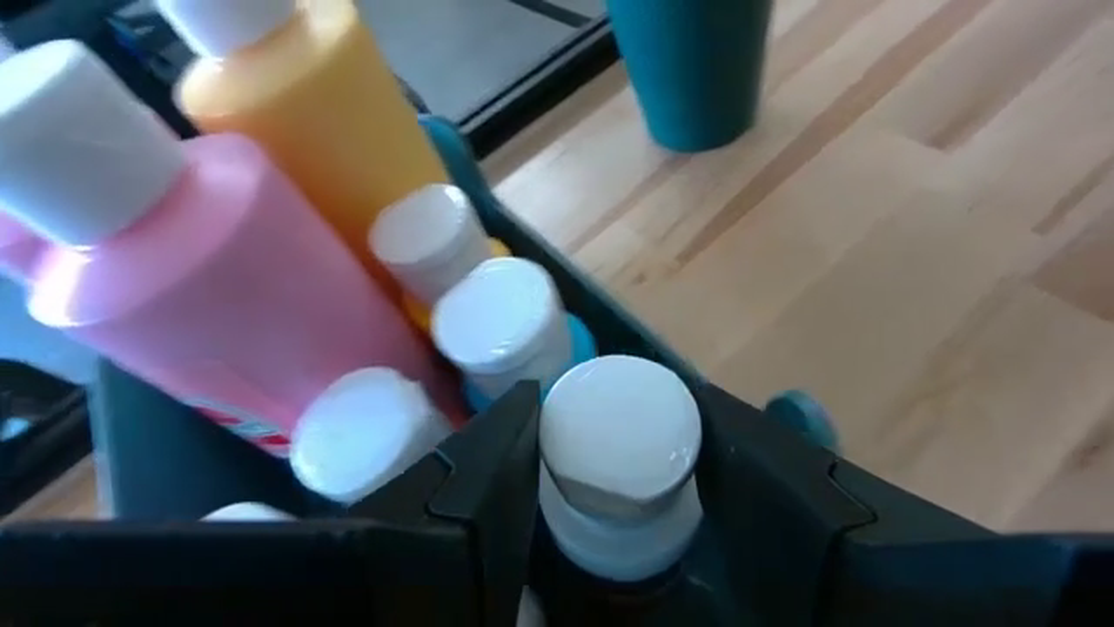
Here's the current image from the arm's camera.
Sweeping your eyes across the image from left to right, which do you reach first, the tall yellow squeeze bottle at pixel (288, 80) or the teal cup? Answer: The tall yellow squeeze bottle
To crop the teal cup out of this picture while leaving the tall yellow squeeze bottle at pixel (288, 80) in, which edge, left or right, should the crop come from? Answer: Right
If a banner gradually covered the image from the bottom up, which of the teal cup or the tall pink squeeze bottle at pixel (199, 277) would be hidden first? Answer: The tall pink squeeze bottle
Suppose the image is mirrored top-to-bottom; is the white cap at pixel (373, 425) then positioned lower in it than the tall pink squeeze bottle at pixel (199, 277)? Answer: No
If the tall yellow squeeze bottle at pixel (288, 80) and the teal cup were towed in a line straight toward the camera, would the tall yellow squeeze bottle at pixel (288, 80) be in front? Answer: Yes
